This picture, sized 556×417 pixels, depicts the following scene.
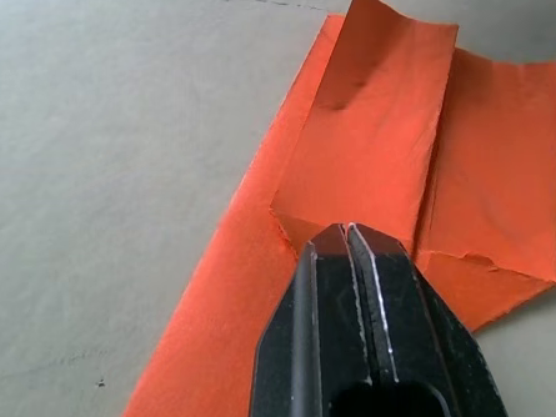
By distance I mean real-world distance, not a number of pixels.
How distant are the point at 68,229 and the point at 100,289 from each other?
0.056 ft

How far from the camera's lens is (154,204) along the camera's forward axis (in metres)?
0.112

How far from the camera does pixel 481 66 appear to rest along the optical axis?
0.451 ft

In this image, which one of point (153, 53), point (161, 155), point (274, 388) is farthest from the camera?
point (153, 53)

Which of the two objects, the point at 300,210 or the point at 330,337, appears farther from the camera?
the point at 300,210

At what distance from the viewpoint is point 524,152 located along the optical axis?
12.0 cm

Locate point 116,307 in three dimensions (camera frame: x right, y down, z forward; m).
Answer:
(-0.031, 0.019, 0.098)

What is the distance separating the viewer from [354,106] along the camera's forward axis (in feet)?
0.420

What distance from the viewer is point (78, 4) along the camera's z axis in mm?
157

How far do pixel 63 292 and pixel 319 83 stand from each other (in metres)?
0.082

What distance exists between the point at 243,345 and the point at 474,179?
68 mm

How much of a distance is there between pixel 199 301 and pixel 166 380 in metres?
0.016

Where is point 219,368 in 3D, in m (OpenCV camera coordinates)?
(-0.010, 0.028, 0.087)

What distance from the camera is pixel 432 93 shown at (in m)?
0.129

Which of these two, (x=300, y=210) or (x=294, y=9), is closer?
(x=300, y=210)

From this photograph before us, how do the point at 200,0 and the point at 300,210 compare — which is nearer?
the point at 300,210

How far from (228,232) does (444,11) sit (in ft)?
0.346

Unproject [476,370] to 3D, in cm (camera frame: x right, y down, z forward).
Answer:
(2.6, 2.1, 6.2)

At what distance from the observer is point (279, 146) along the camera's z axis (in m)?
0.120

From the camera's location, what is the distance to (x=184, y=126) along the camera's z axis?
0.126 meters

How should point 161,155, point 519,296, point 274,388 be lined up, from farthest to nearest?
point 161,155
point 519,296
point 274,388

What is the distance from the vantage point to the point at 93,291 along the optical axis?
0.100 metres

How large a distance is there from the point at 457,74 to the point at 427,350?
97 mm
